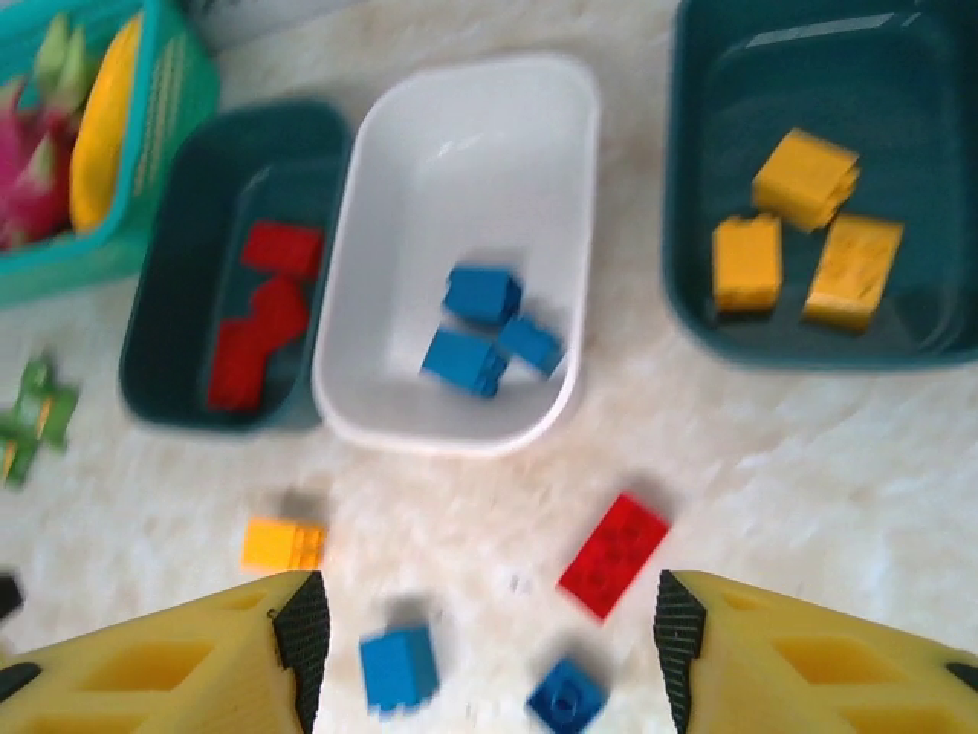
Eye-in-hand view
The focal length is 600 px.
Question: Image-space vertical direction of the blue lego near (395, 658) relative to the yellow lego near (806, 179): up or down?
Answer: Down

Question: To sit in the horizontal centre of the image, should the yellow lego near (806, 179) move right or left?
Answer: Left

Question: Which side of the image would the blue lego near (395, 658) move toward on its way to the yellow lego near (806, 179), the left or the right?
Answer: Right

